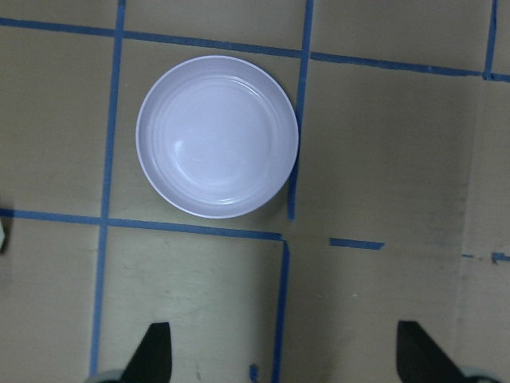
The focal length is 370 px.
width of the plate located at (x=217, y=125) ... 203 millimetres.
